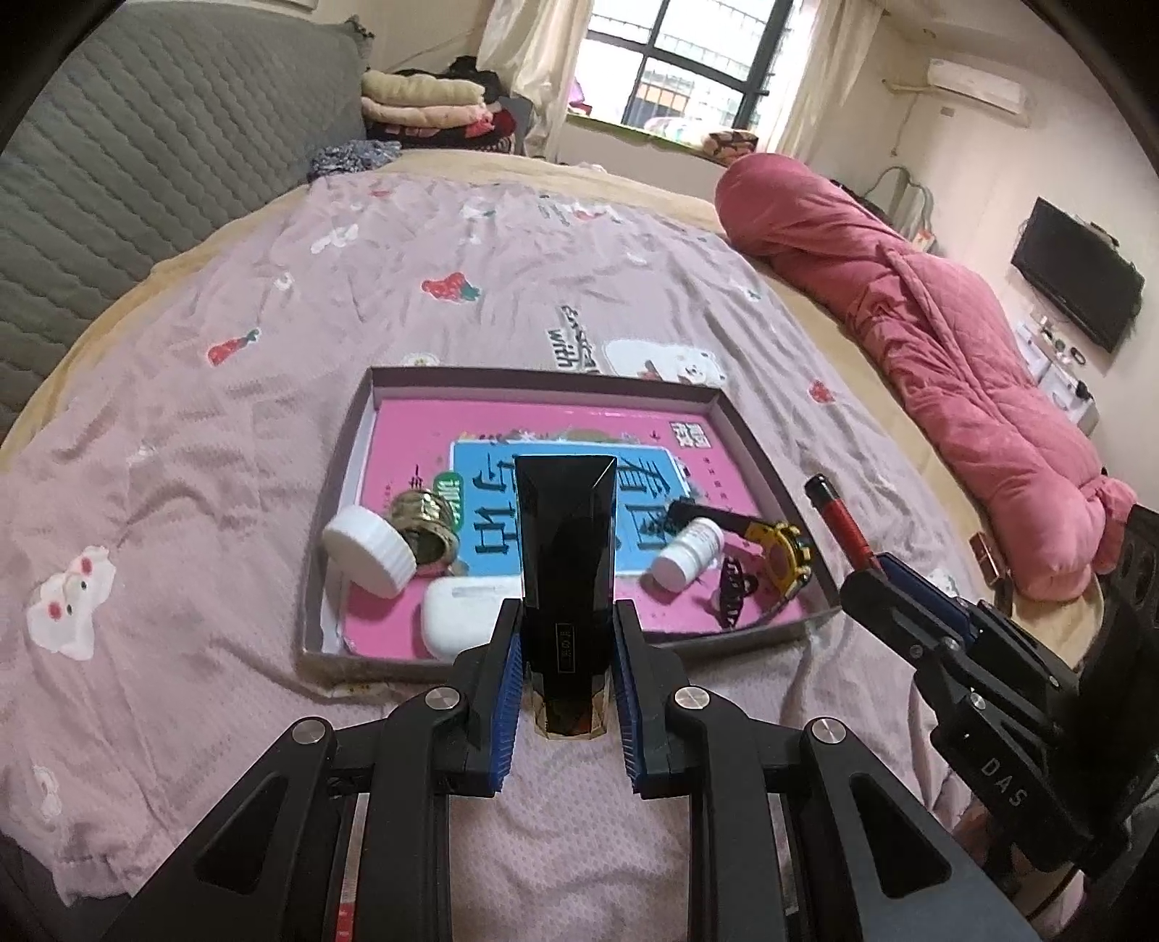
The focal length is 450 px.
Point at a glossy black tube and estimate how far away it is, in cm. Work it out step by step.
Position in the image: (567, 551)
Opposite edges: (523, 597), (611, 596)
Apparent size = sqrt((611 - 523)^2 + (597 - 596)^2) = 88 px
Real size: about 2.0 cm
Distance = focal length * real size / apparent size = 450 * 2.0 / 88 = 10.2 cm
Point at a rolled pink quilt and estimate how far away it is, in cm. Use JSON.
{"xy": [942, 363], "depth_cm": 59.1}
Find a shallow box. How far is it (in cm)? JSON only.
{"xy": [551, 377], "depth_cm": 34.7}
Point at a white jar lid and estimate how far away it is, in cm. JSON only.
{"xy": [370, 548], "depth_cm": 18.8}
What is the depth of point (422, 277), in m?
0.473
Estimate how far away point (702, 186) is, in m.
2.375
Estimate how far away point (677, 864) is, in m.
0.159
